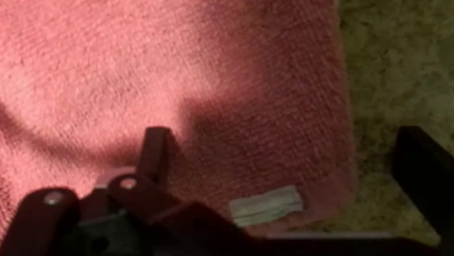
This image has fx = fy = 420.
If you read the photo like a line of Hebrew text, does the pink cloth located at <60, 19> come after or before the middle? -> after
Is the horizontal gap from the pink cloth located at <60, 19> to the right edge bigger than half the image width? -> yes
